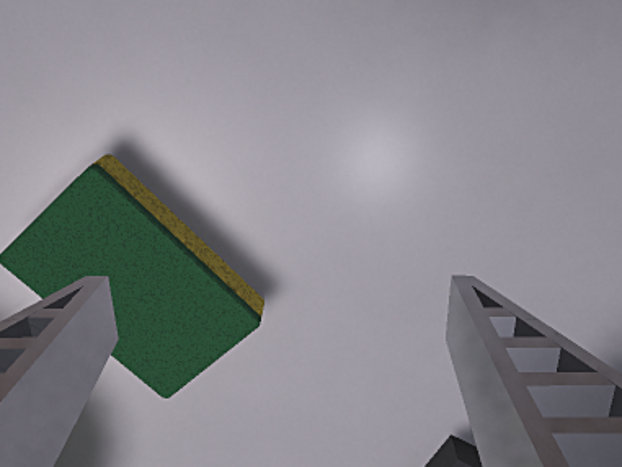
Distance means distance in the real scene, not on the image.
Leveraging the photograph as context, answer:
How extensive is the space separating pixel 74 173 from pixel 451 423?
0.254m

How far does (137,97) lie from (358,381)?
195mm

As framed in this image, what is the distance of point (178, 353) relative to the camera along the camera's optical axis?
30.9cm

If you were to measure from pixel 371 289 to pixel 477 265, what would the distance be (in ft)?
0.190

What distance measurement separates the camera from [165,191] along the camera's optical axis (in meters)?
0.301

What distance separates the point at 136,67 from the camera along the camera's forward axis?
0.278 meters

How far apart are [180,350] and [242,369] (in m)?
0.047

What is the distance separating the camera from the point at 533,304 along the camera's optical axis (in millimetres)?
320

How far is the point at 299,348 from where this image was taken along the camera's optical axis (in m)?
0.335

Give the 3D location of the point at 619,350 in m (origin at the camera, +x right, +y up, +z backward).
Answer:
(0.174, -0.066, -0.329)

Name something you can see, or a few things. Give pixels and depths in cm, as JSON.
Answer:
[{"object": "sponge", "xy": [146, 270], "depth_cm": 29.1}]

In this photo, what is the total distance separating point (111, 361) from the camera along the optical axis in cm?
34.2

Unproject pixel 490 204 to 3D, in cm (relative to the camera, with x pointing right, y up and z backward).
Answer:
(9.1, 1.5, -29.8)

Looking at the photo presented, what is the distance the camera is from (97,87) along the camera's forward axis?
0.282 meters

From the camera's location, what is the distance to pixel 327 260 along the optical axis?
31.3 centimetres
